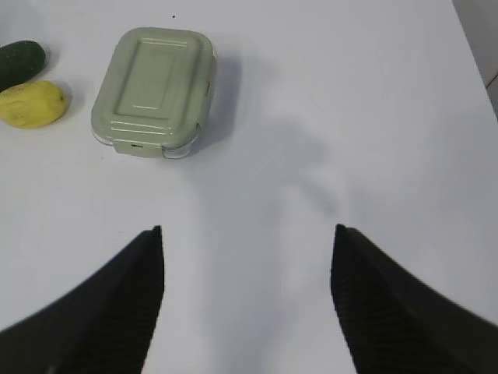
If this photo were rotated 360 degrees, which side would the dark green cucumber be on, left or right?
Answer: left
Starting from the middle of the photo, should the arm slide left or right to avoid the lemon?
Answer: right
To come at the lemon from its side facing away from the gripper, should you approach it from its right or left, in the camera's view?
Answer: left
